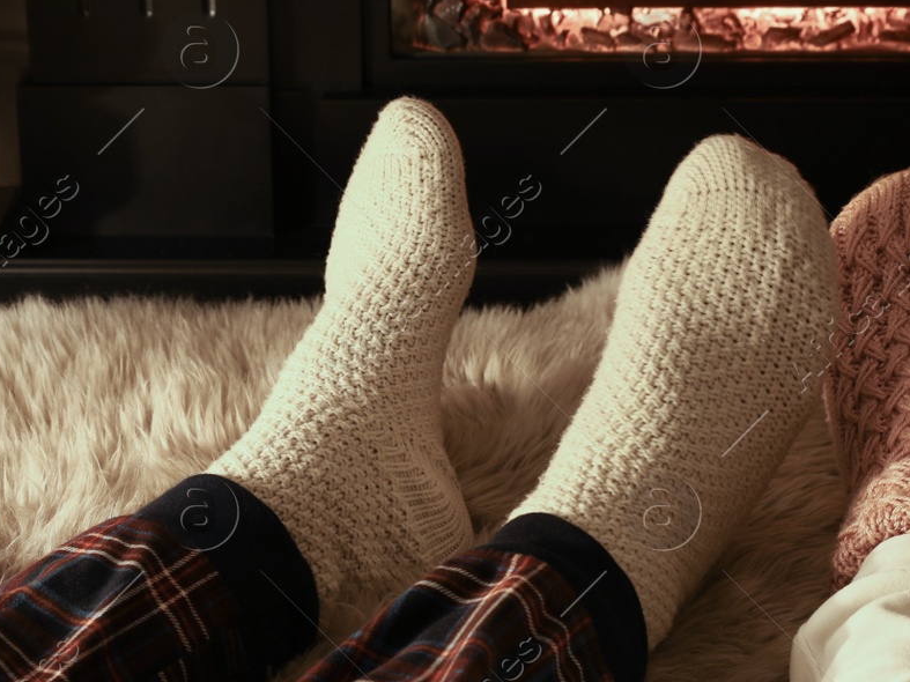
<question>How wide must the gripper open to fit around the cream knitted sock at (x=696, y=370) (inches)?</question>
<answer>I'd say 4.2 inches.</answer>
<question>How far into the scene is the cream knitted sock at (x=696, y=370), counting from the camera (inches)?</question>
<answer>Roughly 42.5 inches.</answer>
